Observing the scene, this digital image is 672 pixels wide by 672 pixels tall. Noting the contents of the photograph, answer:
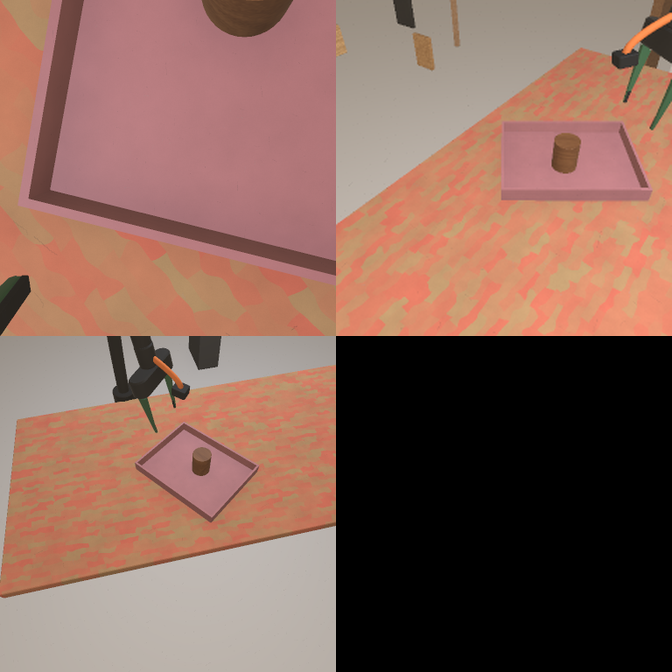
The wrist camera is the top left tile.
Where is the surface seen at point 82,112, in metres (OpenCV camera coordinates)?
(-0.058, -0.038, 0.250)

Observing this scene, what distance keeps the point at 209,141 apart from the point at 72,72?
4.06 inches

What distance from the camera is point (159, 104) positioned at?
0.242m

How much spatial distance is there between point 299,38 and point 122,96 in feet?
0.395

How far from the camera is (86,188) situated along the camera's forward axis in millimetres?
257

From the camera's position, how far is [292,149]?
233 mm

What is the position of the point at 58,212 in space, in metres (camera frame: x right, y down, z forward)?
(-0.068, 0.028, 0.230)

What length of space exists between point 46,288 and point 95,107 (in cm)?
13.8

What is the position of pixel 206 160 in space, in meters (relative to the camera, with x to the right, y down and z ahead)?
(0.026, -0.005, 0.242)

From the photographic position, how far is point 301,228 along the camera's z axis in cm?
23.9

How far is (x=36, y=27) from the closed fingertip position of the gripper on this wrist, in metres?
0.212

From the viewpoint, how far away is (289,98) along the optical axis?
0.230m

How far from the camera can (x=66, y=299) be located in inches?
10.74

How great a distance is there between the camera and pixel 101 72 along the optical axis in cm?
24.5

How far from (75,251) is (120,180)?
6.4cm

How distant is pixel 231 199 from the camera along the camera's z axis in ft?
0.798

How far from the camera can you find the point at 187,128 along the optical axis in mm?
241

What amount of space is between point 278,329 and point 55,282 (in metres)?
0.165

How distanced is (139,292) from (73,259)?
0.053 meters
